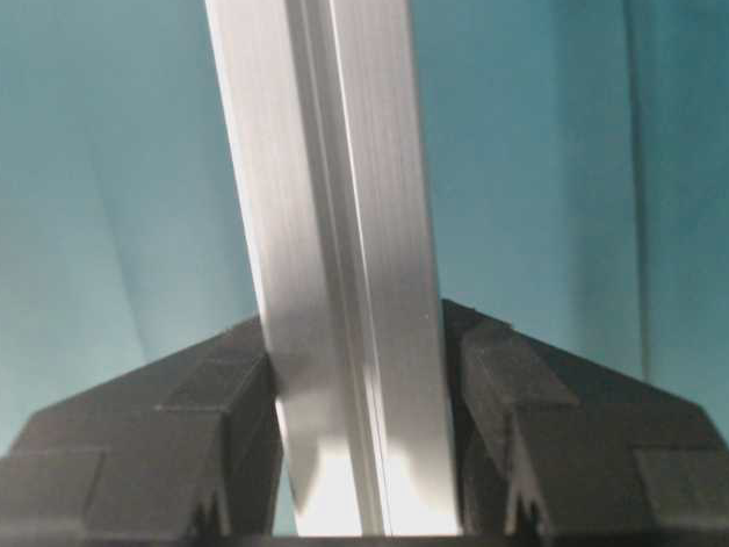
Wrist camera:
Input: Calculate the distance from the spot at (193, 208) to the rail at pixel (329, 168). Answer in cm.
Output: 37.6 cm.
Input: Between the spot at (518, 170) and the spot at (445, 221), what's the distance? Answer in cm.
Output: 5.4 cm.
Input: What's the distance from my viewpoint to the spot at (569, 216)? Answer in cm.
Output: 46.5 cm.
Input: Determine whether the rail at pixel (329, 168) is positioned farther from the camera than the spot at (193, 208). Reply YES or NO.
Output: NO.
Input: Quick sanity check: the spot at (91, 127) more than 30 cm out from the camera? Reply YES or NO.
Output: YES.
